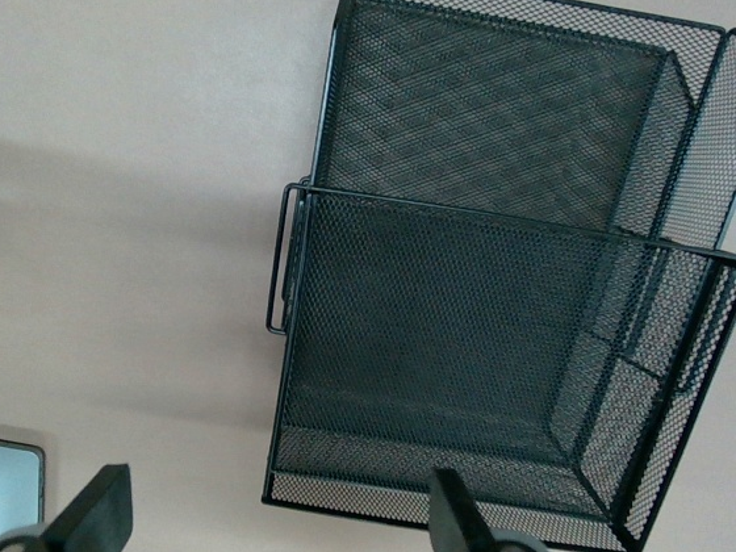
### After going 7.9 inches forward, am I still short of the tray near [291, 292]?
no

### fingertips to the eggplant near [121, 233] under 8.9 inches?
can't see any eggplant

